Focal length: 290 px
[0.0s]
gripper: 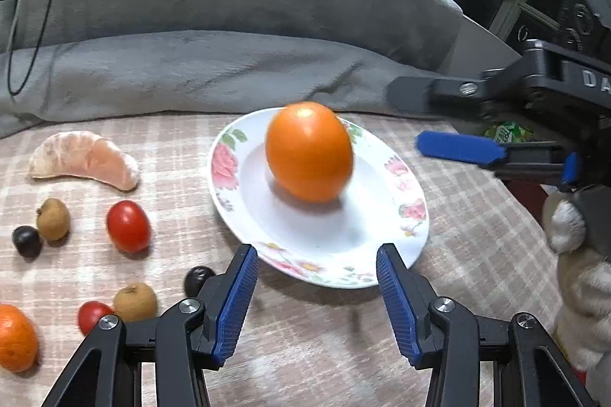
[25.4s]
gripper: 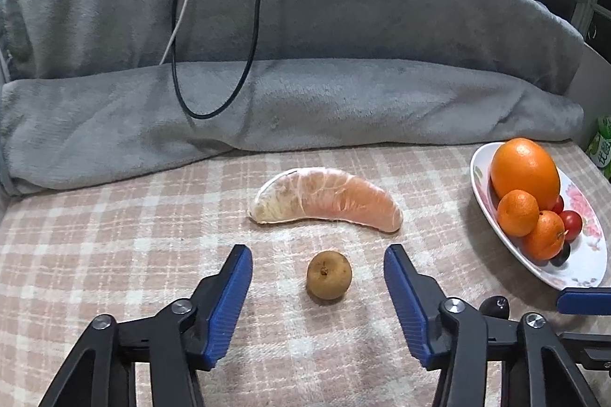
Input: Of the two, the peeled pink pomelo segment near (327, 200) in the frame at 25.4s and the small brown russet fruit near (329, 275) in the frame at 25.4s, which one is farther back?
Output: the peeled pink pomelo segment
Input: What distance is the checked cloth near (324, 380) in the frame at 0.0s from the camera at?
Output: approximately 14 centimeters
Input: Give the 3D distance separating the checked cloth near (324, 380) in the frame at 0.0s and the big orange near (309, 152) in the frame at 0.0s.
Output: approximately 15 centimeters
